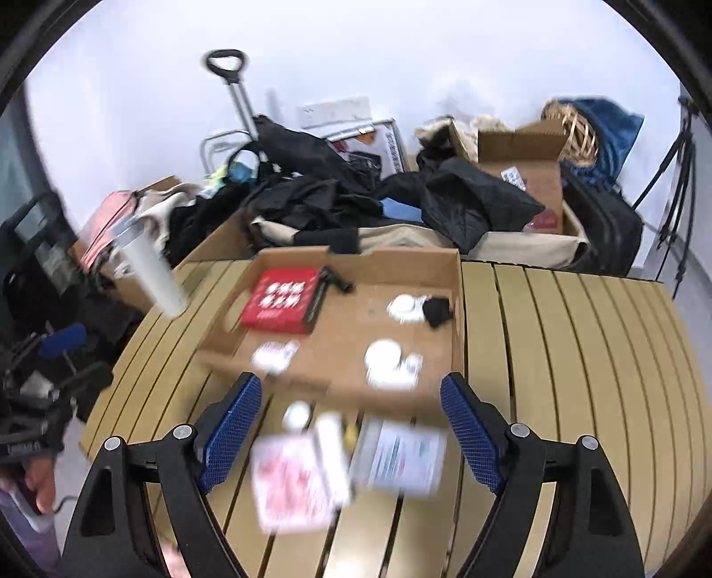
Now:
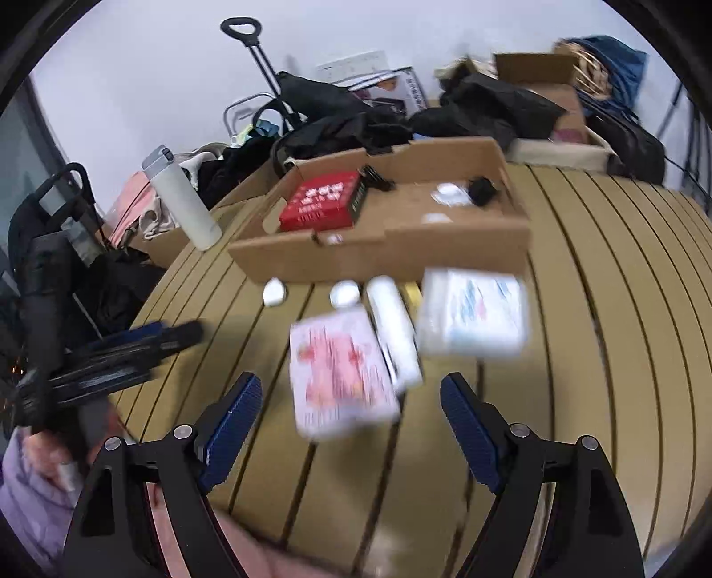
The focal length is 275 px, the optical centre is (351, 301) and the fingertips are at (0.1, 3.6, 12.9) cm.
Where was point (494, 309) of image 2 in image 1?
[411, 465]
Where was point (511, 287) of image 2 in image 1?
[431, 446]
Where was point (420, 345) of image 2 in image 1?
[352, 480]
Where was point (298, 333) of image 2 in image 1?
[259, 450]
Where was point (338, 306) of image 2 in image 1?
[291, 429]
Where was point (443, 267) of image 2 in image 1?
[380, 417]
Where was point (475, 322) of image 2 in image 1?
[394, 475]
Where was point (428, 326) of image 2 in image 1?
[357, 472]
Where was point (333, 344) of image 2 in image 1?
[286, 467]
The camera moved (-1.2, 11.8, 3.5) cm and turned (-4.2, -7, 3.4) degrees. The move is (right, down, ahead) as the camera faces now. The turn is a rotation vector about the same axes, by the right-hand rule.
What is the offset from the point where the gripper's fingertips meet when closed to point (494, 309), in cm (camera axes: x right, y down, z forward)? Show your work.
Same point in image 1: (411, 465)
Lens distortion: too large to triangulate
Depth by eye ≈ 17.0 cm
Right of the camera ≈ 9.8 cm
Down from the camera ≈ 0.5 cm
From the fingertips = (right, down, depth) - fingertips = (9.8, 0.5, 17.0) - (0.1, 3.6, 12.9) = (9.7, -3.1, 4.1) cm
Between the fingers? no
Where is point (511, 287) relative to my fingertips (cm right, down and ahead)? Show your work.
Same point in image 1: (431, 446)
Lens distortion: too large to triangulate
Depth by eye ≈ 17.5 cm
Right of the camera ≈ 11.6 cm
Down from the camera ≈ -1.0 cm
From the fingertips = (right, down, depth) - fingertips = (11.6, -1.0, 17.5) - (0.1, 3.6, 12.9) = (11.5, -4.6, 4.6) cm
Between the fingers? no
